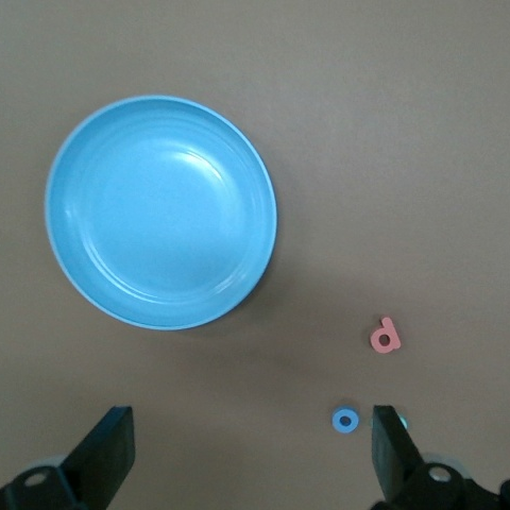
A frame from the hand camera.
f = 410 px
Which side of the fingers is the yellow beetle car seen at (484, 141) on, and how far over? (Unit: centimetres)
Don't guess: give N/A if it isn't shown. N/A
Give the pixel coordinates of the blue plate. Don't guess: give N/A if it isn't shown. (160, 211)
